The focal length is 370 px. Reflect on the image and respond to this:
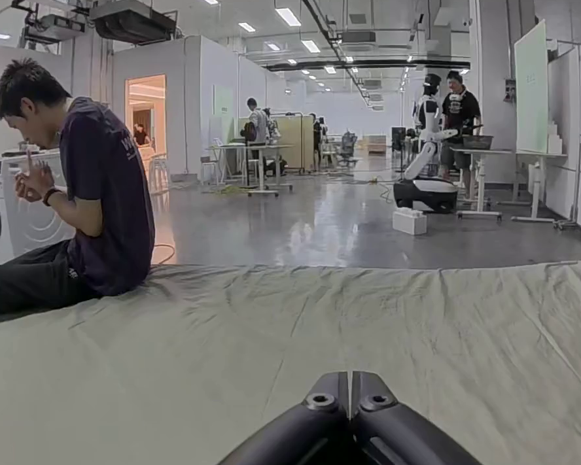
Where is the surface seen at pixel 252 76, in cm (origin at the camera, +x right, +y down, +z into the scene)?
(-85.2, -315.8, 719.4)

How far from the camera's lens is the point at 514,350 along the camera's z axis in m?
0.527

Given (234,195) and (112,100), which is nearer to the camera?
(234,195)

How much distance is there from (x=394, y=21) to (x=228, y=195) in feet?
15.917

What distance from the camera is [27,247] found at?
209.0 centimetres

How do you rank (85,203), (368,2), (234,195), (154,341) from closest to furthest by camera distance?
(154,341) → (85,203) → (234,195) → (368,2)

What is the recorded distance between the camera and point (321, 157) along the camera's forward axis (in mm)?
6806

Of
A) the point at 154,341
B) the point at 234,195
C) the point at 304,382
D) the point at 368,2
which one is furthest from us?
the point at 368,2

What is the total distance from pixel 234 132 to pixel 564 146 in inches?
230.98

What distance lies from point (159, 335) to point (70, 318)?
0.254m

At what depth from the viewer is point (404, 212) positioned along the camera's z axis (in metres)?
3.148

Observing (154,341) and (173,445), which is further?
(154,341)

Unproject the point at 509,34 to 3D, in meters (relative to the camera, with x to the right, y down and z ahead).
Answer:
(3.307, -3.087, 4.534)

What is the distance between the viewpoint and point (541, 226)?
3.003 m

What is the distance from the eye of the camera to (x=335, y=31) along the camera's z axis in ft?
22.505

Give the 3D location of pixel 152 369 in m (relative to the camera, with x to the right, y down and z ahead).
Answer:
(-0.232, 0.224, 0.570)

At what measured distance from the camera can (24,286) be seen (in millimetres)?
773

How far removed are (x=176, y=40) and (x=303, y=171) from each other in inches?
142.54

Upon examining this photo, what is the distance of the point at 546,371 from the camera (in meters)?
0.455

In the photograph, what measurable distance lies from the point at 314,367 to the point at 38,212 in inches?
91.80

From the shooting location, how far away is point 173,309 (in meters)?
0.803

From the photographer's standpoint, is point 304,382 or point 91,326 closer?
point 304,382

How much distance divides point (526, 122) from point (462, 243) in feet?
6.607
